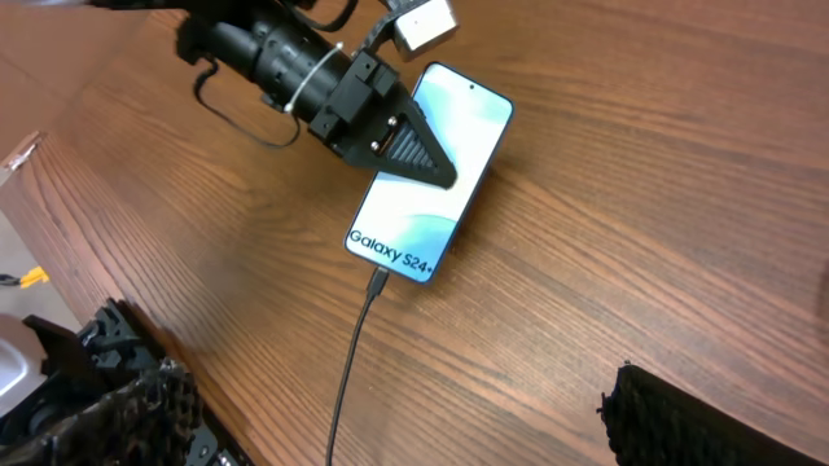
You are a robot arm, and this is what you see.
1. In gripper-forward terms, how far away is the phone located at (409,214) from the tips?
9.5 inches in the pointing direction.
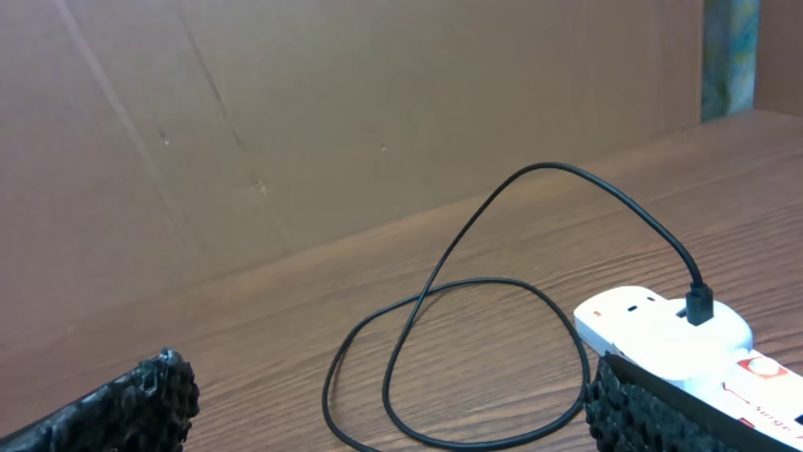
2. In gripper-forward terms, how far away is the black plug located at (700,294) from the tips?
5.3 inches in the pointing direction.
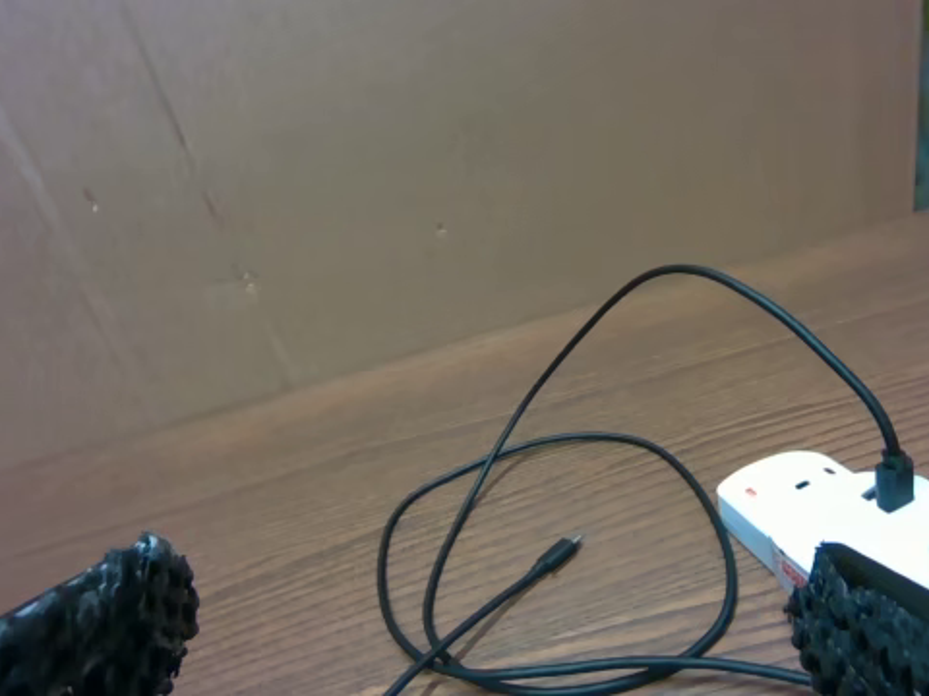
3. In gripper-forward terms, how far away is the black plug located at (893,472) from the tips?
5.6 inches in the pointing direction.
